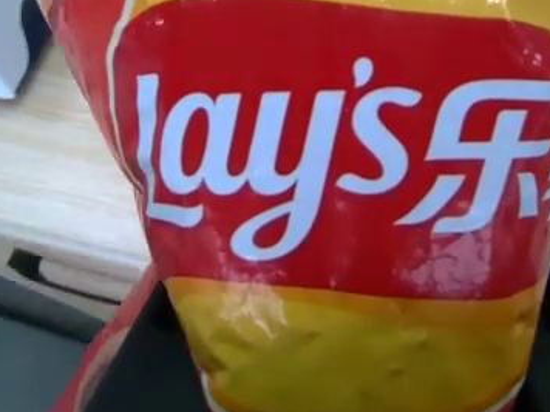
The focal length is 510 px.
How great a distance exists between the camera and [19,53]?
1.050 ft

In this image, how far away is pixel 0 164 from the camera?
0.314 m

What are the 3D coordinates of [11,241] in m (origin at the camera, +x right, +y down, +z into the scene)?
(-0.153, 0.021, 0.303)

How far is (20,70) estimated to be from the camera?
1.062 feet

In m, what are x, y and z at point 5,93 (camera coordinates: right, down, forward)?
(-0.165, -0.069, 0.319)

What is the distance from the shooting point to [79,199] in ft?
0.978

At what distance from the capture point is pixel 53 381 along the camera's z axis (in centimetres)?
121.5

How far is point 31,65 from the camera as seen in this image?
33.7 centimetres

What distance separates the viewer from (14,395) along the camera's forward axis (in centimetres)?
122.4

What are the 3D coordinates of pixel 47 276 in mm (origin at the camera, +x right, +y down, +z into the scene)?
(-161, 51, 369)

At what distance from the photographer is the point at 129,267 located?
28.2 centimetres

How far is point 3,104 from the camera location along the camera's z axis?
1.077 feet
